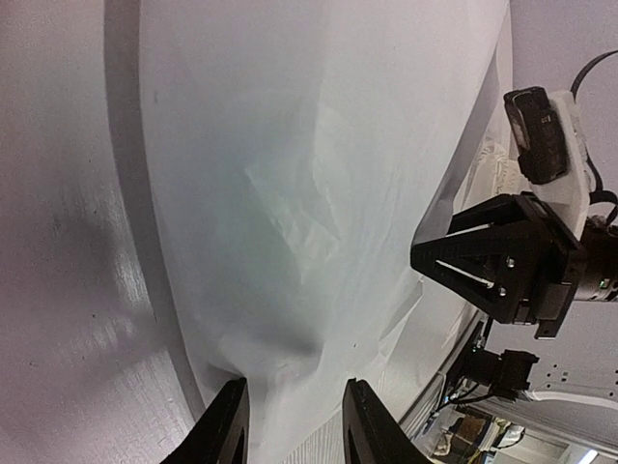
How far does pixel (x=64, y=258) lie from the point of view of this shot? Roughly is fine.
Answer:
about 7 cm
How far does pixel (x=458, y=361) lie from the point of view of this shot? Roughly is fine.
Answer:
about 48 cm
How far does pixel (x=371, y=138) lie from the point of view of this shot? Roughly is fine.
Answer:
about 16 cm
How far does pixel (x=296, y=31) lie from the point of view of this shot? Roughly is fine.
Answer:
about 11 cm
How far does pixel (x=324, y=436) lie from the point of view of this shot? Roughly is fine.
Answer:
about 21 cm
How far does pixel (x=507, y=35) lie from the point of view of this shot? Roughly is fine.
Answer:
about 42 cm
